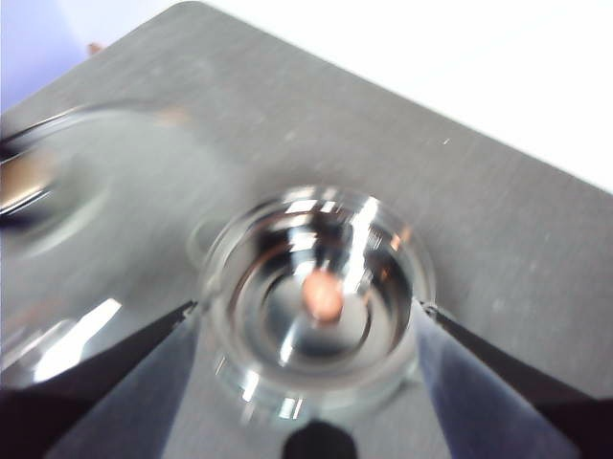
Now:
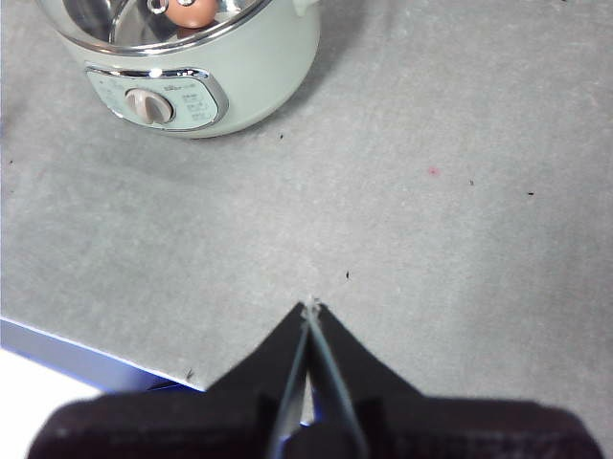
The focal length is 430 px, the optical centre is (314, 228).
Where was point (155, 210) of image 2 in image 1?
out of view
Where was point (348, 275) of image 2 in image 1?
out of view
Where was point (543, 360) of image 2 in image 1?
out of view
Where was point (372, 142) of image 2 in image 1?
out of view
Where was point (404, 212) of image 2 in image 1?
out of view
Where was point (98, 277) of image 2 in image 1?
out of view
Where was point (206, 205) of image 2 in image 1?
out of view
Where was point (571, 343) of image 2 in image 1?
out of view
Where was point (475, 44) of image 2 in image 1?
hidden
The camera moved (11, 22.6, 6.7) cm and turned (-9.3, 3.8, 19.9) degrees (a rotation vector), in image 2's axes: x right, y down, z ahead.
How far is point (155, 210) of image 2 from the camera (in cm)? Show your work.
In image 1: out of view, so can't triangulate
Depth ≈ 43.6 cm
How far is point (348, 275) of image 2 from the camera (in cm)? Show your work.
In image 1: out of view, so can't triangulate
Depth ≈ 39.3 cm
